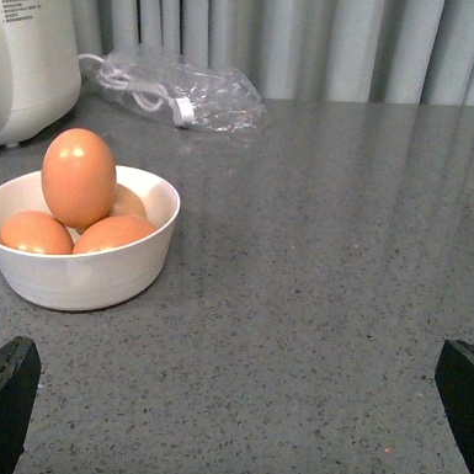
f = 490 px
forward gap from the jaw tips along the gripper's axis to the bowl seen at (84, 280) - 13.4 centimetres
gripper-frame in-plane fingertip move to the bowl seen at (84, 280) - left: 6.3 centimetres, down: 7.5 centimetres
